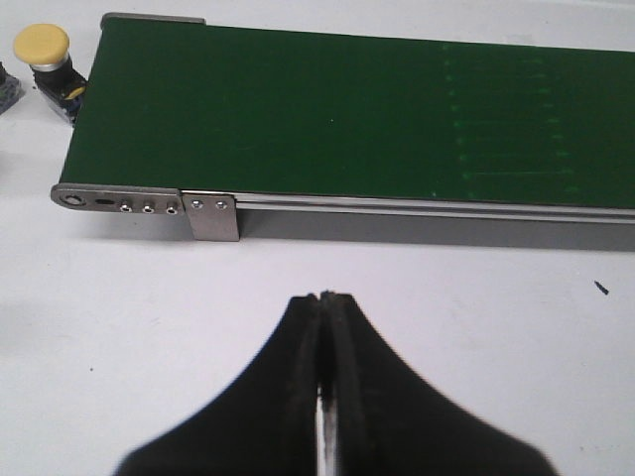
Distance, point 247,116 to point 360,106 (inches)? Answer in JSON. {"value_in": 3.3}
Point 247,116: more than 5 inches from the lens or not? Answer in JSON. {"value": true}
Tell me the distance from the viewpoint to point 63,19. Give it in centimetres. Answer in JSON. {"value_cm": 46.6}
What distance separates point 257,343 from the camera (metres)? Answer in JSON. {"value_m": 0.342}
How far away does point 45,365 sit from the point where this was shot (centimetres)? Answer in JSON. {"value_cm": 32.4}
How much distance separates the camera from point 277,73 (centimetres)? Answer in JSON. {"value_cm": 36.6}
